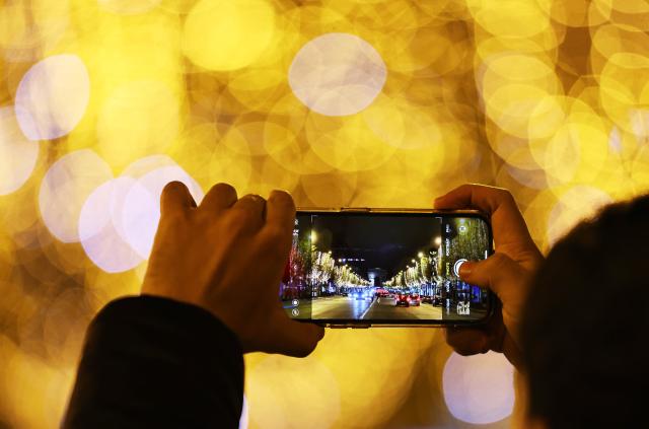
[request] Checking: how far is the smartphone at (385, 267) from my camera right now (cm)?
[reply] 40.5
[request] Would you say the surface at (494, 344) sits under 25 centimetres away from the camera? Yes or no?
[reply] no
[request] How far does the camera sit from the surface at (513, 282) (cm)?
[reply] 37.3
